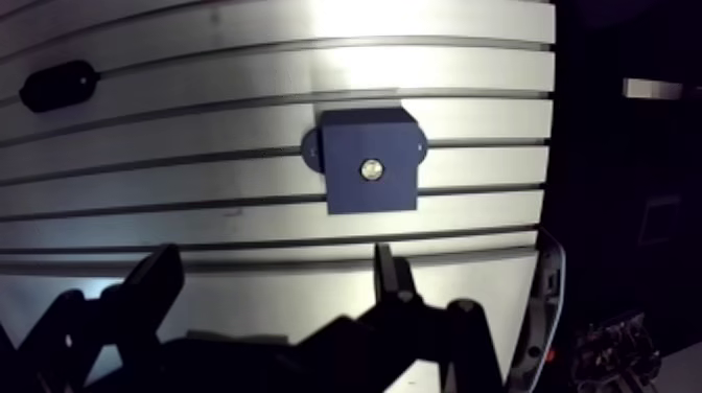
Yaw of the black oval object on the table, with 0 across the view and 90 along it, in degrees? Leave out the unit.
1
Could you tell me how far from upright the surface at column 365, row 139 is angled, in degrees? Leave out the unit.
88
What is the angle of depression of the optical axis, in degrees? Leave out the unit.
67
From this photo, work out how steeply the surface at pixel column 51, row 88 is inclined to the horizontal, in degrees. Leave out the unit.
6
